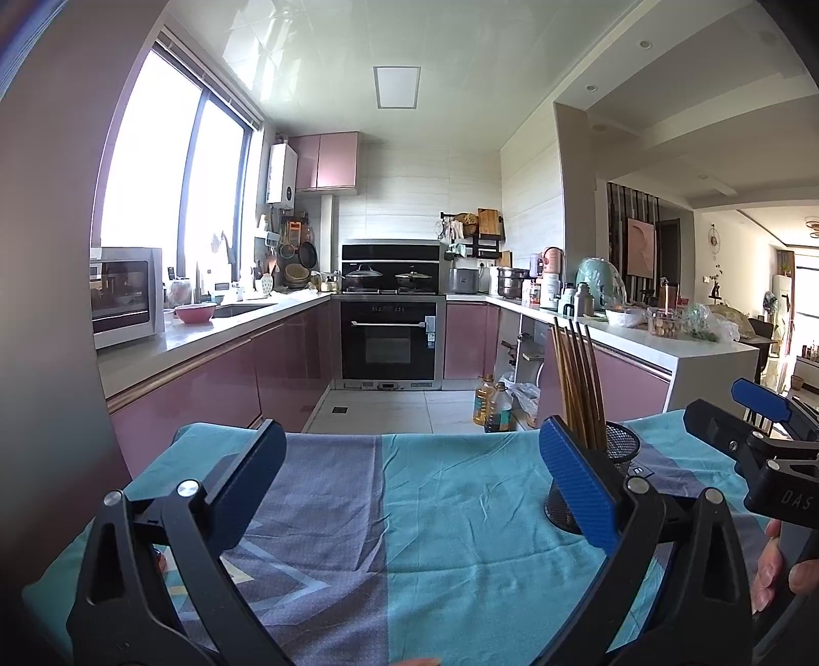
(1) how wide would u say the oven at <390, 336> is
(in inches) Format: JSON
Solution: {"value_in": 32.1}
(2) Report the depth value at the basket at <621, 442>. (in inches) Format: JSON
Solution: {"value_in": 10.6}
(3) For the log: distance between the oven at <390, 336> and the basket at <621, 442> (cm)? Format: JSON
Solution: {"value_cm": 225.0}
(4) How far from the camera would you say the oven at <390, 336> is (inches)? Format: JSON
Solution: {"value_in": 97.7}
